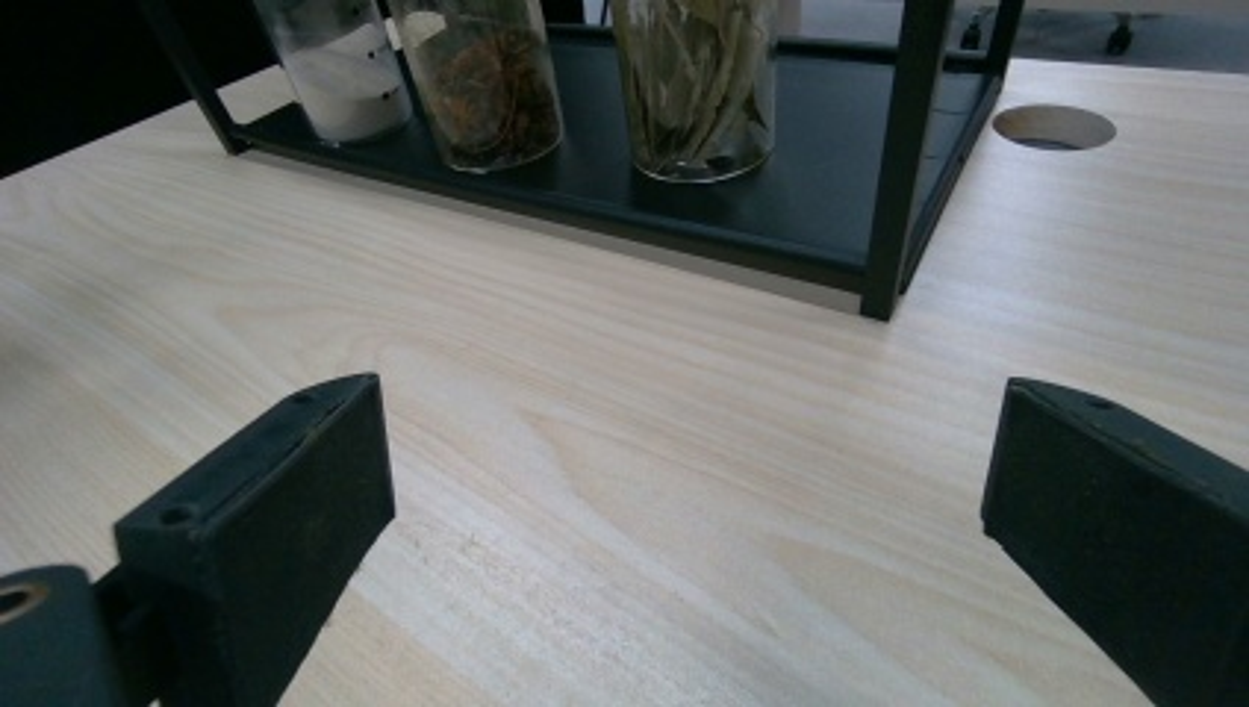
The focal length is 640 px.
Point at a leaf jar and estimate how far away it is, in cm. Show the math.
Position in the image: (475, 39)
Endpoints: (420, 89), (548, 66)
Span in the image = √((548 - 420)² + (89 - 66)²) = 130 px
Real span ≈ 5.9 cm
Distance = focal length · real span / span in the image = 640 · 5.9 / 130 = 29.0 cm
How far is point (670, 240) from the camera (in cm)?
25.6
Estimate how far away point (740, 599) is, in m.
0.151
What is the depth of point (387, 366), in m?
0.226
